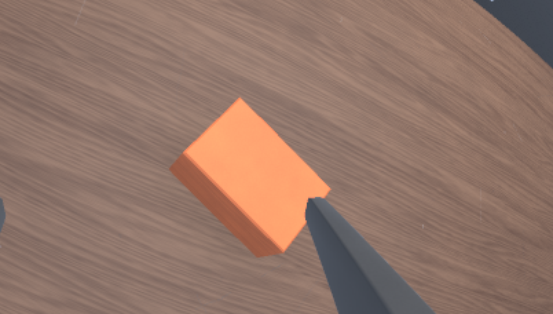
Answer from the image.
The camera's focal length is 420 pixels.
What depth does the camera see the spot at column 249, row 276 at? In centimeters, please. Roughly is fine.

26 cm.

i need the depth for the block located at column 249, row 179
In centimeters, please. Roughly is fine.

24 cm.

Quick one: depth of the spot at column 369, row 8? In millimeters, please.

388 mm.

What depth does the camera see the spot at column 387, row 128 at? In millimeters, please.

348 mm.

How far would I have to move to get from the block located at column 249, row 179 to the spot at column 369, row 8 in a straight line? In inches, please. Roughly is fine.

9 in.

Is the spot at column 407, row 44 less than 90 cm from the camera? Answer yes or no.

Yes.

